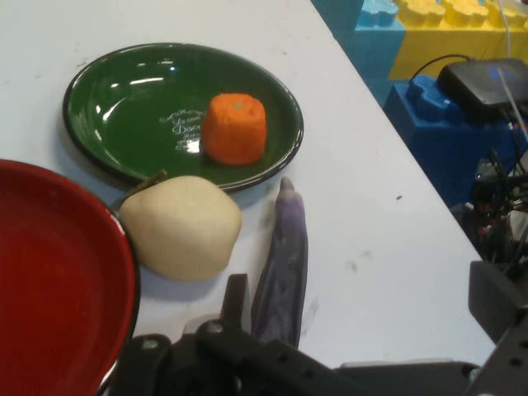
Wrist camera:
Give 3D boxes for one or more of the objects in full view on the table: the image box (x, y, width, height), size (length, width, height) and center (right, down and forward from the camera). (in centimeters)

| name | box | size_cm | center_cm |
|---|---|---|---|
| beige round vegetable | [120, 177, 122, 103] | [8.1, 6.3, 6.2] | [-6.1, 3.0, 37.2] |

